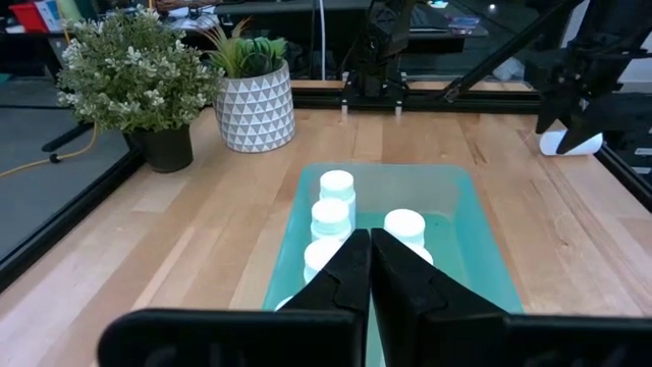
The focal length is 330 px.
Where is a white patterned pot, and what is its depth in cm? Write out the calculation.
Location: (255, 108)
Opposite edges: (217, 120), (291, 102)
Size in the image = sqrt((291 - 217)^2 + (120 - 102)^2) = 76 px
Actual size ≈ 12.5 cm
Distance from the camera = focal length * actual size / size in the image = 330 * 12.5 / 76 = 54.3 cm
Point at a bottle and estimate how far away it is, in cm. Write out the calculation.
Location: (331, 224)
Opposite edges: (312, 220), (348, 220)
Size in the image = 348 - 312 = 36 px
Actual size ≈ 3.5 cm
Distance from the camera = focal length * actual size / size in the image = 330 * 3.5 / 36 = 32.1 cm
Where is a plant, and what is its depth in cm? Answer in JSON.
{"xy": [139, 82], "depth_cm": 39.2}
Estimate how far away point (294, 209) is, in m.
0.337
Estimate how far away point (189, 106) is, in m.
0.429
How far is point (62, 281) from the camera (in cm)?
34.8
